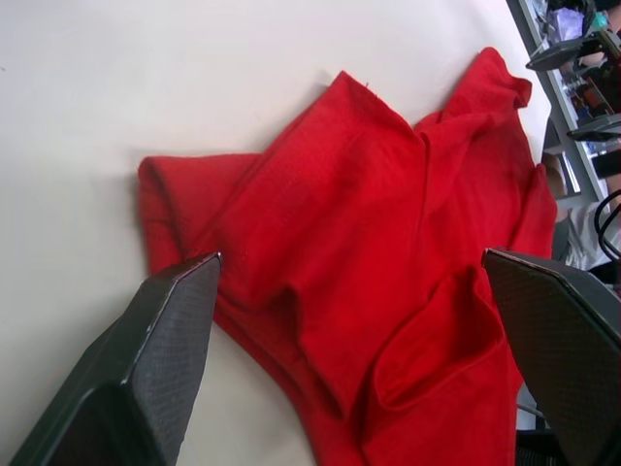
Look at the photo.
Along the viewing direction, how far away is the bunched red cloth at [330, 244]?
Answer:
12.9 cm
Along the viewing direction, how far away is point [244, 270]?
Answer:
10.4 cm
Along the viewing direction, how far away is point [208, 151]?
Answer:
11.4 cm
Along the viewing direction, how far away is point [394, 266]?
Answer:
15.9 cm
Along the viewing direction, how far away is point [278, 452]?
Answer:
10.8 cm
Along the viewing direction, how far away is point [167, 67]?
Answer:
11.2 cm
